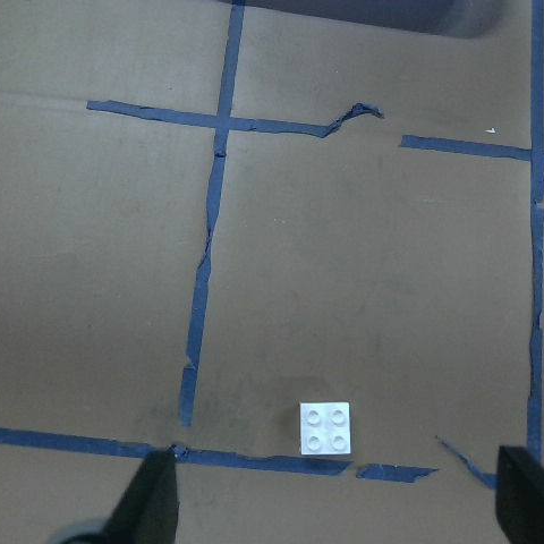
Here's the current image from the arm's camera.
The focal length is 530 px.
I'm wondering whether the white block at (x=328, y=426) is less wide than 20 millimetres. Answer in JSON.
Answer:
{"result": false}
Find the distance between the white block at (x=328, y=426) and the camera. (in millimetres) Answer in JSON.
Answer:
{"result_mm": 337}
